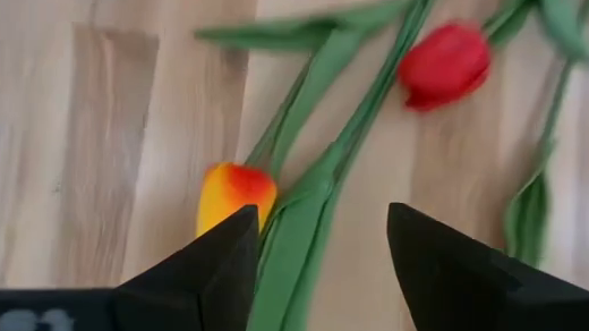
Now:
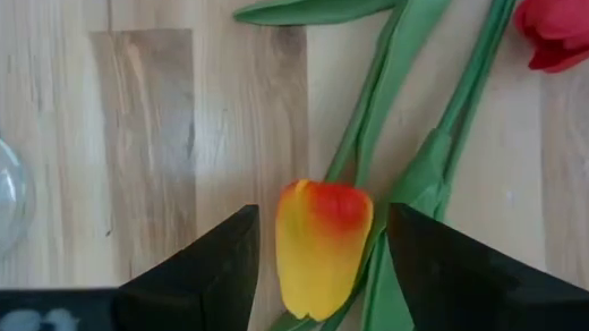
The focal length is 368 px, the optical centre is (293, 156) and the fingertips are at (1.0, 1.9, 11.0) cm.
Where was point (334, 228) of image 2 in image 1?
[244, 199]
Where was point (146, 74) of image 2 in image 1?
[116, 66]
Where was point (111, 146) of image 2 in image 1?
[74, 119]
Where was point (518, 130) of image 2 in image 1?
[396, 154]
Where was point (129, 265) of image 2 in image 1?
[71, 219]
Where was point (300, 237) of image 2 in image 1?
[216, 203]
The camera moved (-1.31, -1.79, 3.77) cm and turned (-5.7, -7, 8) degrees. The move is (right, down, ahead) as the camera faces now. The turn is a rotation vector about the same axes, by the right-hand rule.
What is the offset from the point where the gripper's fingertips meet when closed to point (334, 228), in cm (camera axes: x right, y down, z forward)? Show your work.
Same point in image 1: (244, 199)
Lens distortion: small
Without the rotation = (244, 199) rotated by (5.7, 7, -8) degrees = (293, 165)
Disparity in y = 165 - 228 = -63 px
Pixels from centre = 165 - 156 = 9 px
Depth = (focal length * move down - pixels from centre * move ahead) / disparity = (368 * (-1.79) - 9 * 3.77) / (-63) = (-658.72 - 33.93) / (-63) = -692.65 / (-63) = 11.0 cm
Right of the camera = (x - centre x) * depth / focal length = (334 - 293) * 11.0 / 368 = 1.2 cm
Down from the camera = (y - centre y) * depth / focal length = (228 - 156) * 11.0 / 368 = 2.2 cm
From the fingertips = (right, down, depth) - fingertips = (1.2, 2.2, 11.0) - (1.0, 1.9, 11.0) = (0.2, 0.3, 0.0) cm
Would the fingertips close on that exact spot? yes
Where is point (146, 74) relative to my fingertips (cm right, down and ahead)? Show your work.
Same point in image 1: (116, 66)
Lens distortion: small
Without the rotation = (116, 66) rotated by (5.7, 7, -8) degrees = (152, 54)
Disparity in y = 54 - 74 = -20 px
Pixels from centre = 54 - 156 = -102 px
Depth = (focal length * move down - pixels from centre * move ahead) / disparity = (368 * (-1.79) - (-102) * 3.77) / (-20) = (-658.72 - (-384.54)) / (-20) = -274.18 / (-20) = 13.7 cm
Right of the camera = (x - centre x) * depth / focal length = (146 - 293) * 13.7 / 368 = -5.5 cm
Down from the camera = (y - centre y) * depth / focal length = (74 - 156) * 13.7 / 368 = -3.1 cm
From the fingertips = (right, down, depth) - fingertips = (-5.5, -3.1, 13.7) - (1.0, 1.9, 11.0) = (-6.5, -5.0, 2.7) cm
Would the fingertips close on that exact spot? no
